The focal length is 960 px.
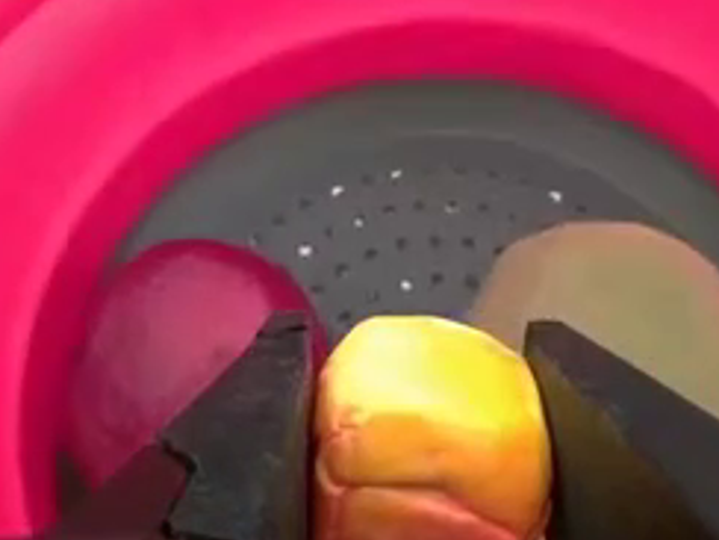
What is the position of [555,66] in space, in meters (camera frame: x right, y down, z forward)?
(0.039, -0.040, 0.187)

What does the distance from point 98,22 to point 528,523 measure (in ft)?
0.36

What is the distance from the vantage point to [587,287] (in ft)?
0.46

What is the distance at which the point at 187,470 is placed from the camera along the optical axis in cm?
7.1

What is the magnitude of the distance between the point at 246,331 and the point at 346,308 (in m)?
0.05

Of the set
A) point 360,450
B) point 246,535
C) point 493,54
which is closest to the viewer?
point 246,535

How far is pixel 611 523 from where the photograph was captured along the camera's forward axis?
0.08m

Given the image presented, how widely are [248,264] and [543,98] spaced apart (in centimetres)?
7.8

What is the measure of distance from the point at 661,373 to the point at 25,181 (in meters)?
0.10

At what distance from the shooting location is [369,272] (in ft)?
0.62

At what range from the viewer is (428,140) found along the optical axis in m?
0.20

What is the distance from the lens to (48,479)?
0.14 m

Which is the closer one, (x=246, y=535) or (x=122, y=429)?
(x=246, y=535)

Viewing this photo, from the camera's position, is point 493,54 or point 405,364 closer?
point 405,364

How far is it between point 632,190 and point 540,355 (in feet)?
0.32

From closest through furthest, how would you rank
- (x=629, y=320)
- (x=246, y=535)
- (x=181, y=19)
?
(x=246, y=535) < (x=629, y=320) < (x=181, y=19)

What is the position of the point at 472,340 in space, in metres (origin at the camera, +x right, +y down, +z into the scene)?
(0.011, 0.007, 0.098)

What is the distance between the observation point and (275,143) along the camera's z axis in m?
0.19

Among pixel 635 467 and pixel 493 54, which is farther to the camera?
pixel 493 54

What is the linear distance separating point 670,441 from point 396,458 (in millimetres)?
25

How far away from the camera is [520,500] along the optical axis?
9.1 centimetres

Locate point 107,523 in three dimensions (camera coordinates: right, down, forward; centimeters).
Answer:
(-1.7, 1.7, 6.4)

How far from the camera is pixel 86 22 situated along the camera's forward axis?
15.5 centimetres
